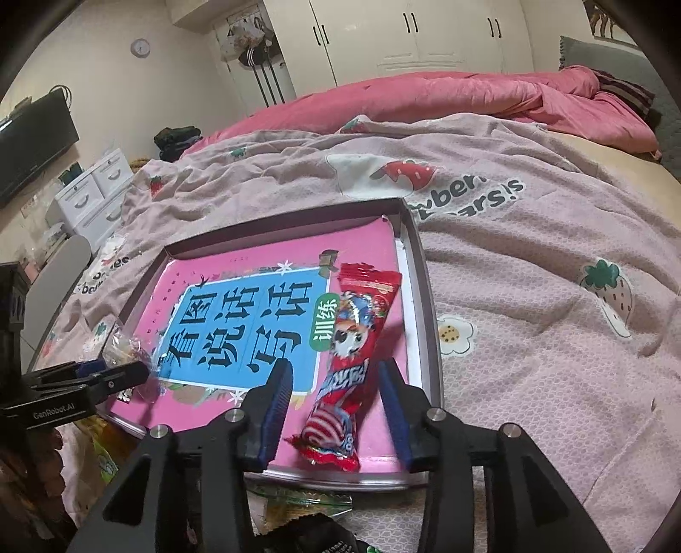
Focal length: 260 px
(1) Report the depth value at the point at <506, 107>. In millimeters, please. Number only.
Solution: 461
(2) Report the depth value at the point at <277, 518>. In millimeters, please. Number only.
Solution: 79
(3) Report the depth value at the point at <279, 148>. In millimeters, please. Number only.
Solution: 474
